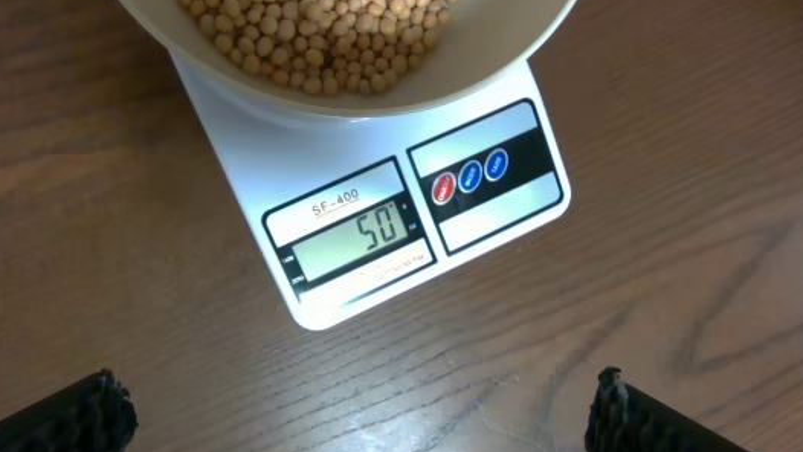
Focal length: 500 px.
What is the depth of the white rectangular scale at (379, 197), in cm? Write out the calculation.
True size ≈ 15.0 cm
Opposite edges: (239, 200), (527, 67)
Size in pixels = √((527 − 239)² + (200 − 67)²) = 317 px
Depth = focal length × true size / size in pixels = 500 × 15.0 / 317 = 23.7 cm
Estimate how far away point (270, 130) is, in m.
0.22
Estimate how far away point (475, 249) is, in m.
0.24
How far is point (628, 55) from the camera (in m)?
0.27
